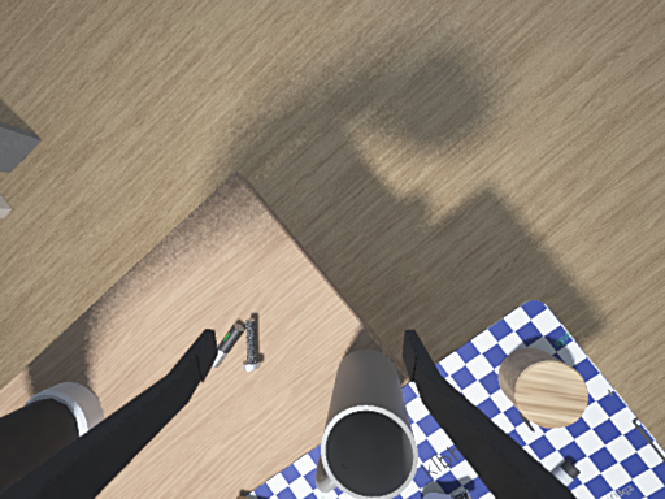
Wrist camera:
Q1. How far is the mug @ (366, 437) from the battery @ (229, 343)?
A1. About 16.3 centimeters.

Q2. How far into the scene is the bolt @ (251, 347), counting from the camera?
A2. About 29.3 centimeters.

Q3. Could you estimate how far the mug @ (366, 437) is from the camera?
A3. About 24.5 centimeters.

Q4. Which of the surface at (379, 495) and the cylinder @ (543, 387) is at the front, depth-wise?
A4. The surface at (379, 495).

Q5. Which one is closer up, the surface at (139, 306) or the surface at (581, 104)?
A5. The surface at (139, 306).

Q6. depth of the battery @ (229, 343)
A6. About 29.5 centimeters.

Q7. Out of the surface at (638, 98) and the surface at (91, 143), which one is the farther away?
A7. The surface at (91, 143).

